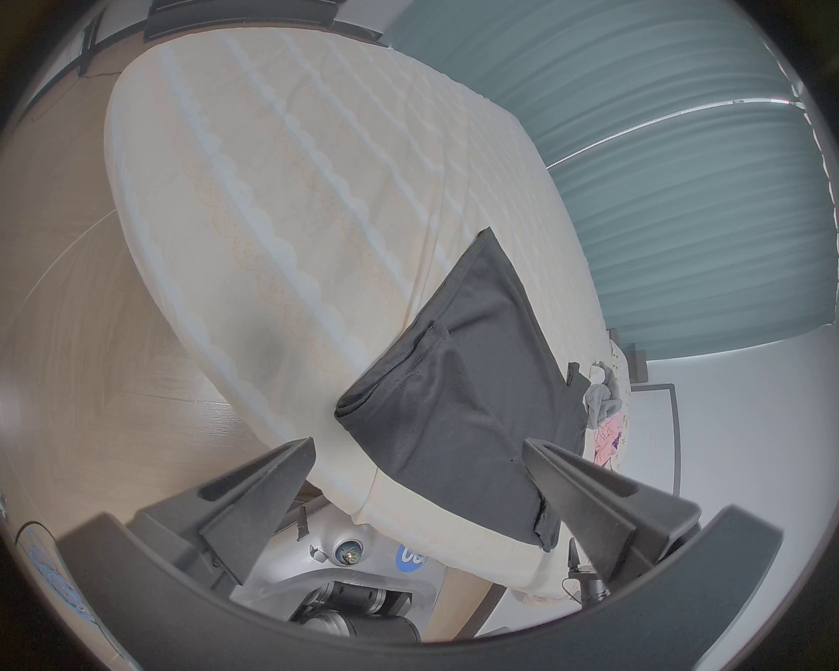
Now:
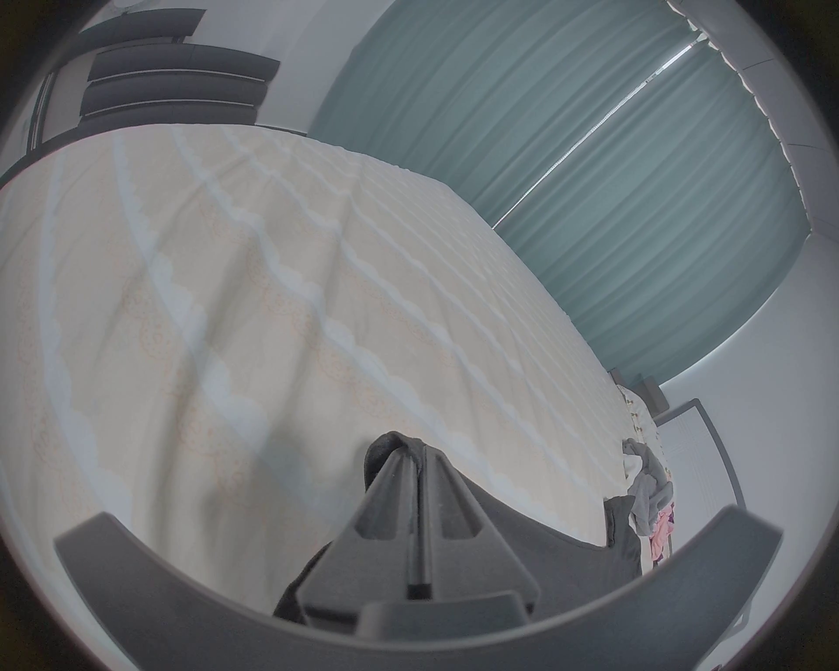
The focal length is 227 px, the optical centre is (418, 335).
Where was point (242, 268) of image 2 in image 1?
[442, 155]
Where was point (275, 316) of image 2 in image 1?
[456, 178]
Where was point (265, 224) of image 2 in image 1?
[441, 136]
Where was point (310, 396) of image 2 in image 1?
[469, 209]
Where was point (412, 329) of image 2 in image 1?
[495, 205]
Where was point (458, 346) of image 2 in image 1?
[511, 223]
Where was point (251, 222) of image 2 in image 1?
[436, 132]
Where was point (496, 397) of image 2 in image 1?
[523, 253]
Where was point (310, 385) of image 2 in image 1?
[468, 205]
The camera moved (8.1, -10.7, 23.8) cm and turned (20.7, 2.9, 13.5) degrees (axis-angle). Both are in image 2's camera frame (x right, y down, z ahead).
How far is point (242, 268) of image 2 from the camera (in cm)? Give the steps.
In image 1: (442, 155)
Lens distortion: too large to triangulate
Depth by eye: about 11.9 cm
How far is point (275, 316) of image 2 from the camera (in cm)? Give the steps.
In image 1: (456, 178)
Lens distortion: too large to triangulate
Depth by eye: about 12.0 cm
